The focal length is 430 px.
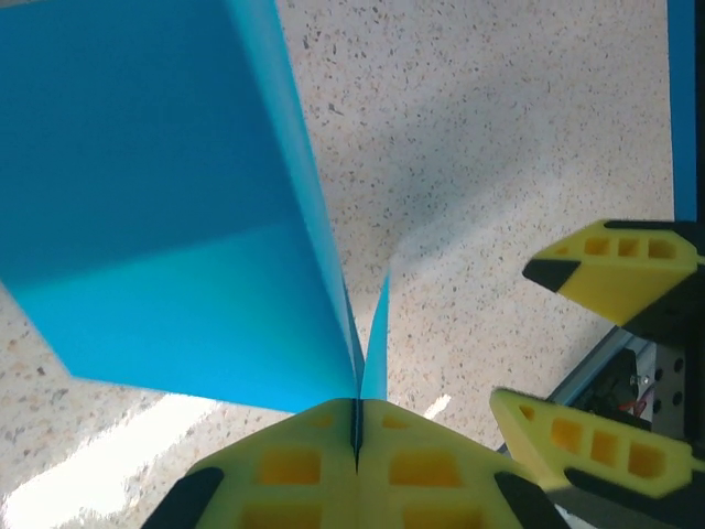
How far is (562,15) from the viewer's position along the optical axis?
314 mm

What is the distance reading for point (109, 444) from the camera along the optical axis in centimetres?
18.3

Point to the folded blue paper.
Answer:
(166,198)

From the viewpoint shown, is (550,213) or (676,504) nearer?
(676,504)

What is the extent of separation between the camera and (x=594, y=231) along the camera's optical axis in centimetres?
19.3

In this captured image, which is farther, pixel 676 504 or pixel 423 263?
pixel 423 263

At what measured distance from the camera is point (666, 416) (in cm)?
18.6

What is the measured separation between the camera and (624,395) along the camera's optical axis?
1.452 feet

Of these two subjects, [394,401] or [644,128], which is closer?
[394,401]

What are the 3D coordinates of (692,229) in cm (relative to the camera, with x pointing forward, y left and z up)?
(17.7, -14.2, 1.4)

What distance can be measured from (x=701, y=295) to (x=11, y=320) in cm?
27.1

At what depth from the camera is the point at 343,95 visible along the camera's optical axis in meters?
0.22

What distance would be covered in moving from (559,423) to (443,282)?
13.7 cm

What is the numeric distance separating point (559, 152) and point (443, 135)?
0.13 m

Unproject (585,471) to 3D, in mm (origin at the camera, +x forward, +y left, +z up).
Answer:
(141, -77, -69)

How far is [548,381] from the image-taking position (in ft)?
1.24

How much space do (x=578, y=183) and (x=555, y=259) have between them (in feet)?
0.68

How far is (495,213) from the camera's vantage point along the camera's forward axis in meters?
0.30
